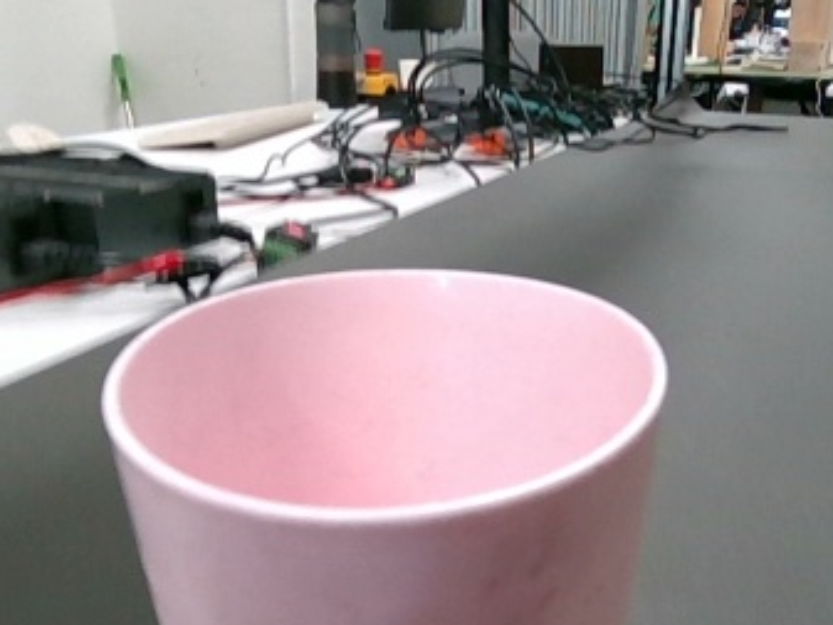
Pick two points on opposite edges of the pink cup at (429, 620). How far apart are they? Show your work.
True size ≈ 5.5 cm
Edges: (159, 620), (624, 620)
Size in the image = 624 - 159 = 465 px
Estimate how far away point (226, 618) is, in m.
0.10
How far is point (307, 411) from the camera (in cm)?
15.0
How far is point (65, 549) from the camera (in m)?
0.30
